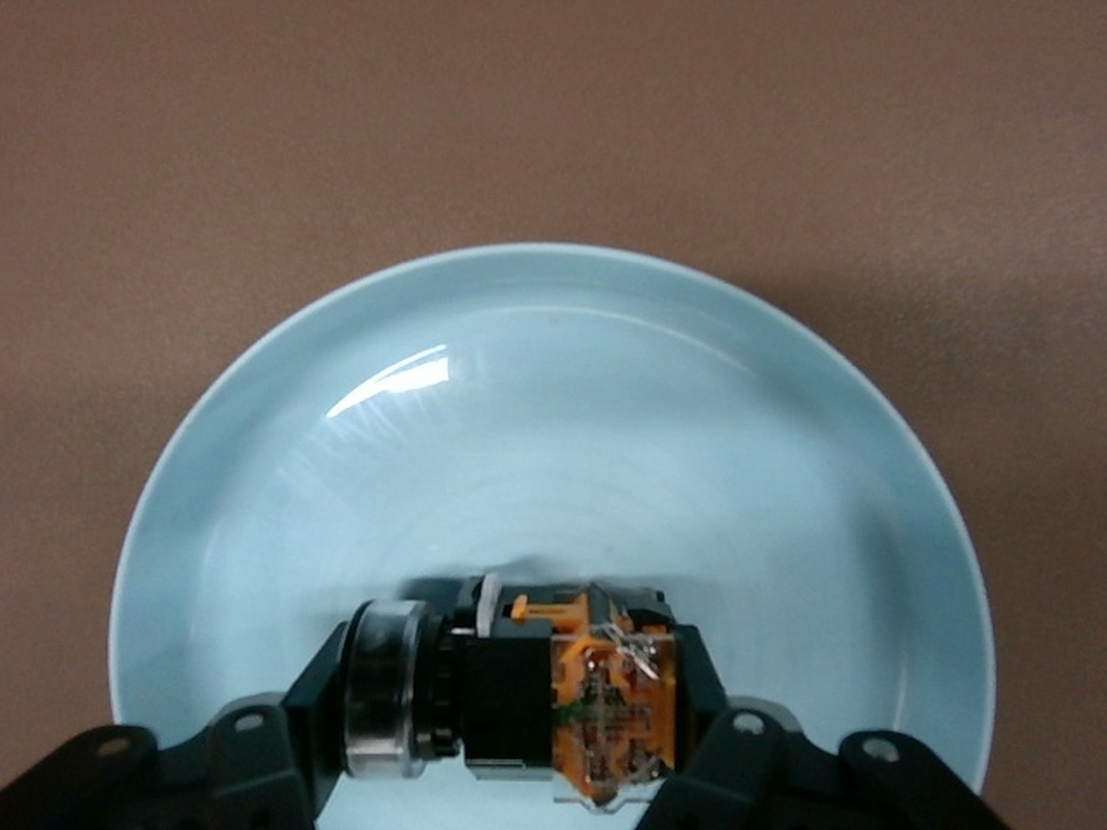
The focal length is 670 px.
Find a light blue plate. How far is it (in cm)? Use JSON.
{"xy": [559, 414], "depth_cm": 14.6}
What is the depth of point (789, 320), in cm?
13.3
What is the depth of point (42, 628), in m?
0.165
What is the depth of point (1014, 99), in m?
0.142
